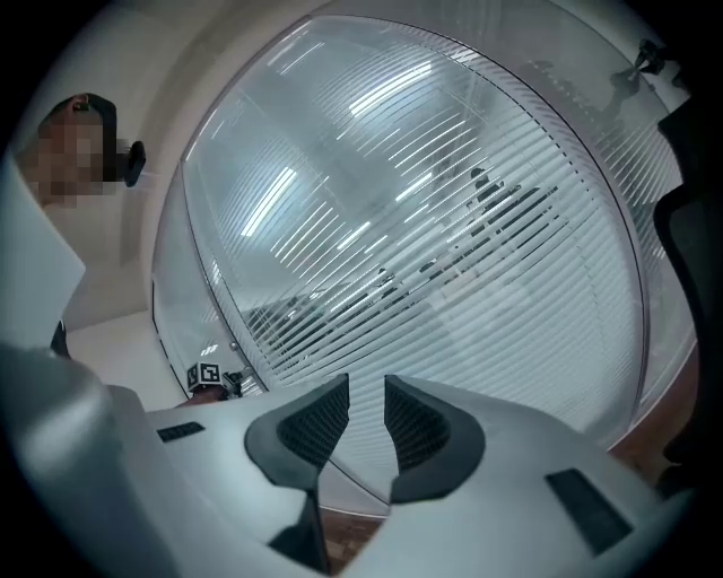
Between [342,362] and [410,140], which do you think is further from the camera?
[342,362]

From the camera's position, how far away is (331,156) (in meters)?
0.303

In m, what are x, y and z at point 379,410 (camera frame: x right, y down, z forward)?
(0.036, 0.287, 0.349)

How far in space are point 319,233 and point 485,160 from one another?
1.123 ft

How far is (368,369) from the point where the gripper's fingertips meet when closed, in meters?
0.266

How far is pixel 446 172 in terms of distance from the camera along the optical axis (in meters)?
0.244

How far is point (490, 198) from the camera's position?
0.226 metres

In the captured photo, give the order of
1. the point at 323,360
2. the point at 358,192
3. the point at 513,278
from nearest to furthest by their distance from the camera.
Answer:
1. the point at 513,278
2. the point at 358,192
3. the point at 323,360

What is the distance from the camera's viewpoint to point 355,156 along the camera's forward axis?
0.289m

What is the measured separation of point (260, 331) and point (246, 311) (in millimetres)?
76

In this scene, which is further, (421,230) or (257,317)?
(257,317)

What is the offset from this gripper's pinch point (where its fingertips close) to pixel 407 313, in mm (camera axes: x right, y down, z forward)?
(86, -7, 198)

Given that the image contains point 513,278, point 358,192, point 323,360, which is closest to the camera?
point 513,278

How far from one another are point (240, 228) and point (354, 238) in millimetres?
358

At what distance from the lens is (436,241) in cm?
27.1

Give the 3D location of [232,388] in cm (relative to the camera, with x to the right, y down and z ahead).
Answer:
(-35.0, 26.8, 34.7)

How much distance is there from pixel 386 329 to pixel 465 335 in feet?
0.480

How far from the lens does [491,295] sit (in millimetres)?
249

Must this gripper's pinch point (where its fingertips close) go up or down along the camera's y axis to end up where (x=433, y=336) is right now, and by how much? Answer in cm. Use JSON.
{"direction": "down", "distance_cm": 3.7}

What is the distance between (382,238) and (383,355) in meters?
0.227

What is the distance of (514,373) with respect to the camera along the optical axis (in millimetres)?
243

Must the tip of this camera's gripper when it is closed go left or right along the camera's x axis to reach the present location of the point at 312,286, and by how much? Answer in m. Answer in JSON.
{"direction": "left", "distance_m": 0.105}

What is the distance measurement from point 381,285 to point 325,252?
132 mm

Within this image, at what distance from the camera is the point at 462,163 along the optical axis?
9.08 inches

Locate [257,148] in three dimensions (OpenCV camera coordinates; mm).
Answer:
(-304, -398, 357)

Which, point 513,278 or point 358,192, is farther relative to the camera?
point 358,192

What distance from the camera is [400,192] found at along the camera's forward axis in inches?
10.87
